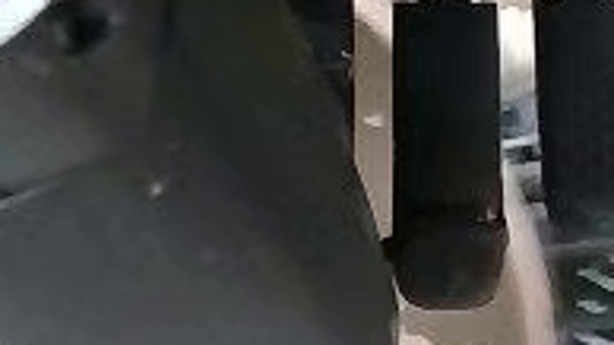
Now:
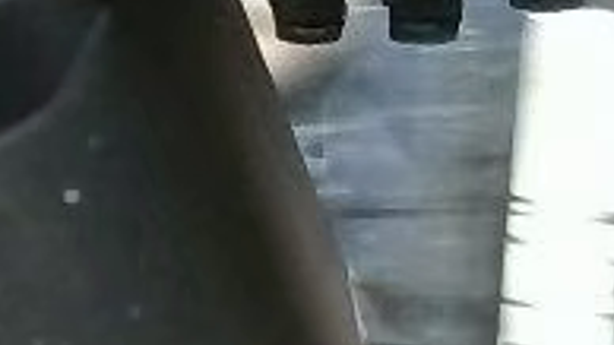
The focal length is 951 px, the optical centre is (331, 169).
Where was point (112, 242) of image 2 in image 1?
on the gripper
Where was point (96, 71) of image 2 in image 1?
on the gripper
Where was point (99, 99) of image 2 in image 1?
on the gripper
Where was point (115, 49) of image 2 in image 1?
on the gripper
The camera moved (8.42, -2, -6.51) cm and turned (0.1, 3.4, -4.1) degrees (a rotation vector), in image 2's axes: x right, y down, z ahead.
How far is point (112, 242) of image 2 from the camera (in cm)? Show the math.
Same point in image 1: it moves with the camera, so can't triangulate
Estimated depth ≈ 6.6 cm
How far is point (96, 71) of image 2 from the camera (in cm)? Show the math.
Same point in image 1: it moves with the camera, so can't triangulate
Estimated depth ≈ 6.2 cm
